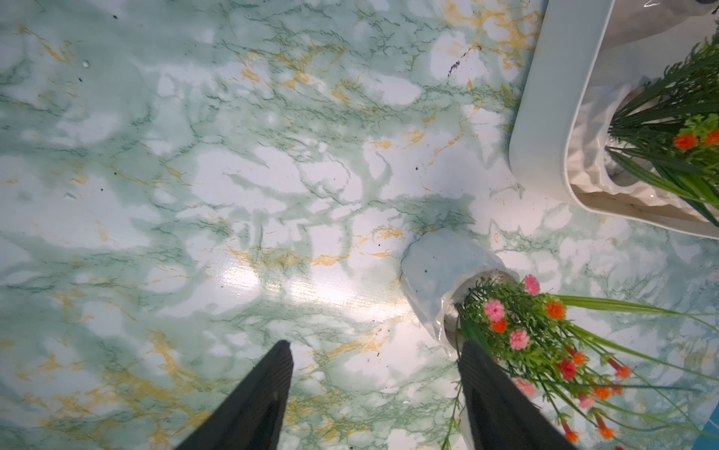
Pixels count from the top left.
distance from fingertips to the potted gypsophila @ (540,347): 10.3 cm
